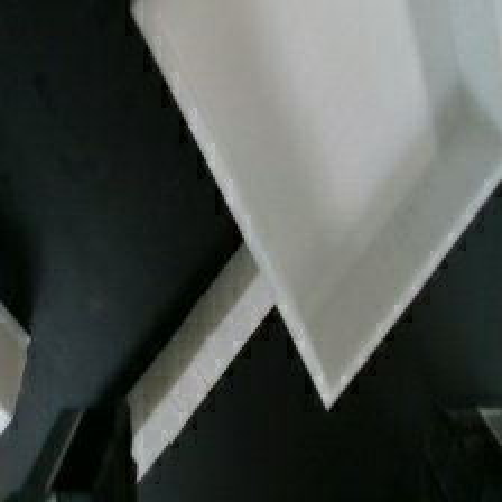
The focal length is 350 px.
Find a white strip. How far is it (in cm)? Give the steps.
Location: (202, 359)
Edges: (168, 344), (216, 380)
Apparent span = √((216 - 168)² + (380 - 344)²) = 60 px
True span ≈ 4.0 cm
Depth = focal length × true span / apparent span = 350 × 4.0 / 60 = 23.3 cm
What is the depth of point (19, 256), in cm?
21.5
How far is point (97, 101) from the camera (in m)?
0.205
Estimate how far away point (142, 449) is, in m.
0.244
